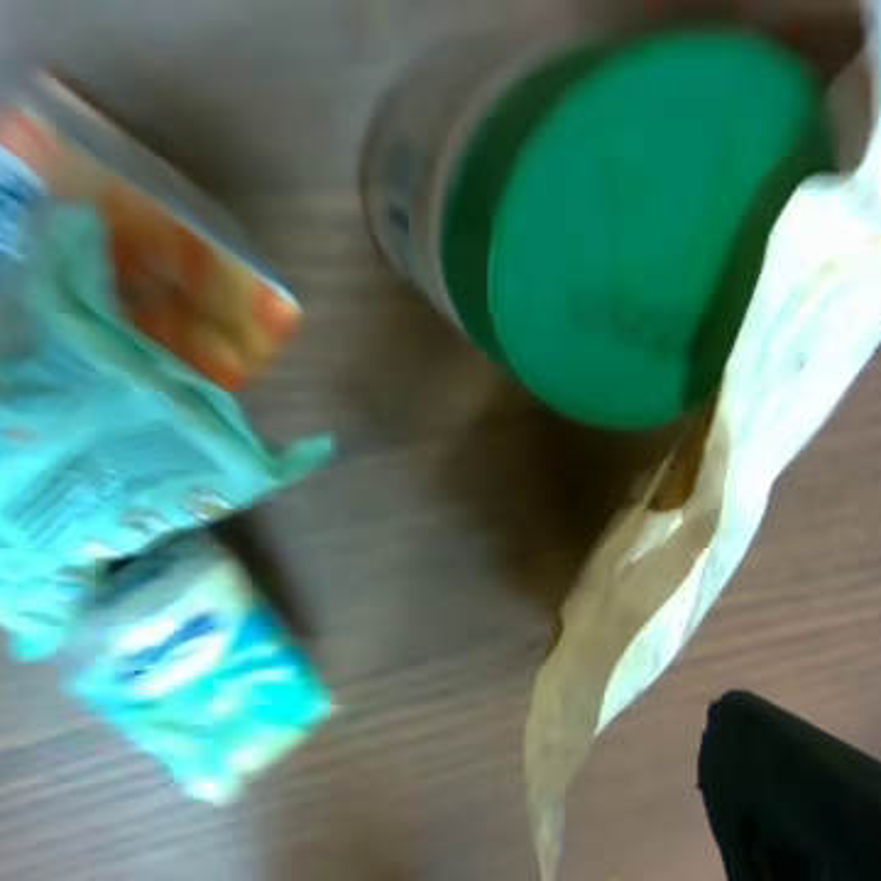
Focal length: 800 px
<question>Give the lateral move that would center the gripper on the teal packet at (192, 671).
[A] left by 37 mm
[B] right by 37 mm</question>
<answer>[A] left by 37 mm</answer>
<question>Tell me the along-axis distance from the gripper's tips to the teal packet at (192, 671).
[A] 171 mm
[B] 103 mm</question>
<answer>[B] 103 mm</answer>
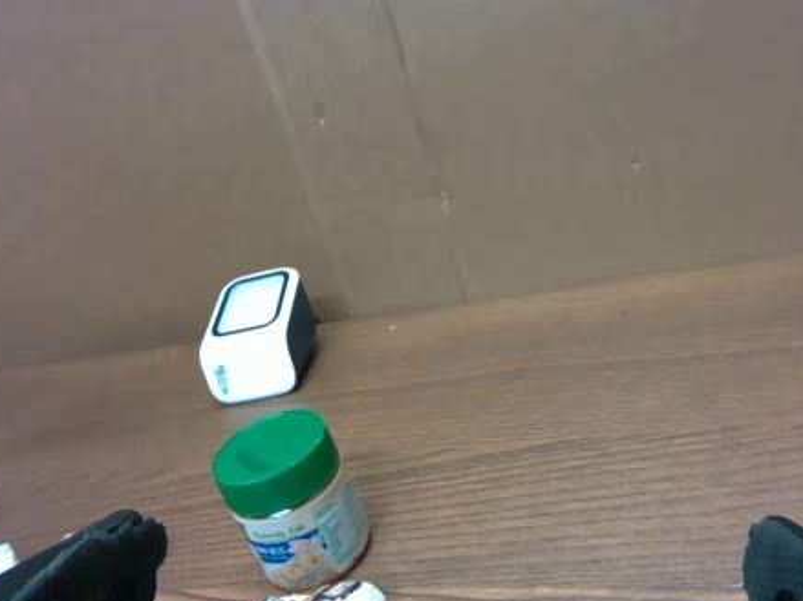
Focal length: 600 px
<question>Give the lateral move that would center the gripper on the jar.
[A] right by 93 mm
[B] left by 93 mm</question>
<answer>[B] left by 93 mm</answer>
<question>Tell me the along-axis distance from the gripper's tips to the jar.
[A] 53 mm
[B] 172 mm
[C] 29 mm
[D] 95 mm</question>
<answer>[B] 172 mm</answer>
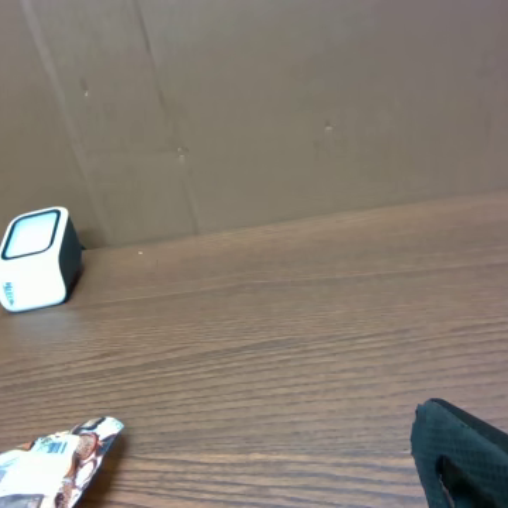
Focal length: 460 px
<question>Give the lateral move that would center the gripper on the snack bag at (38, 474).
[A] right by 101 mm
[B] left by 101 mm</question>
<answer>[B] left by 101 mm</answer>
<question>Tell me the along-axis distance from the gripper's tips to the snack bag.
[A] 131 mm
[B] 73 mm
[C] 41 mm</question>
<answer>[A] 131 mm</answer>
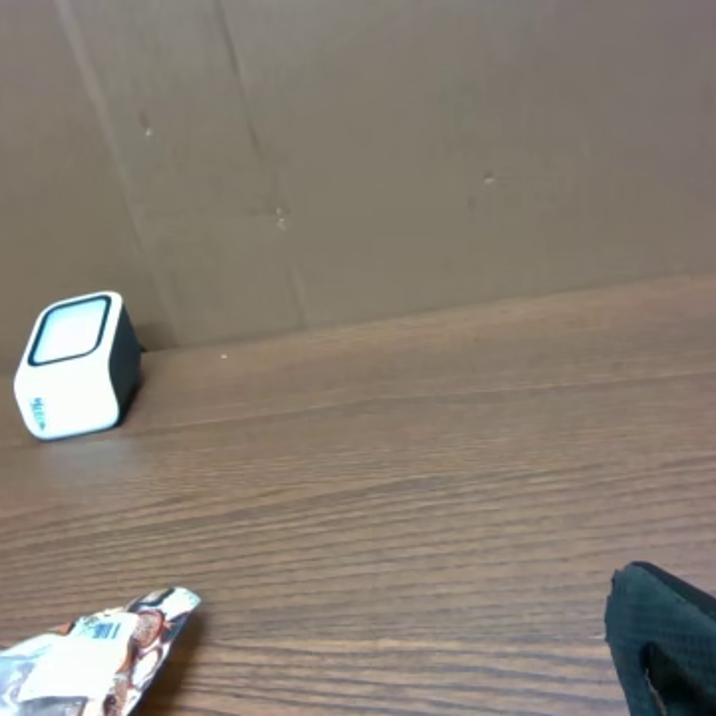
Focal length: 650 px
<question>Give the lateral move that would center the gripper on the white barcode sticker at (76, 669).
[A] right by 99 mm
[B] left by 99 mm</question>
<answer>[B] left by 99 mm</answer>
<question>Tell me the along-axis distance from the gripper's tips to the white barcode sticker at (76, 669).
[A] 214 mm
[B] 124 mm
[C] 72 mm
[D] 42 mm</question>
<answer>[B] 124 mm</answer>
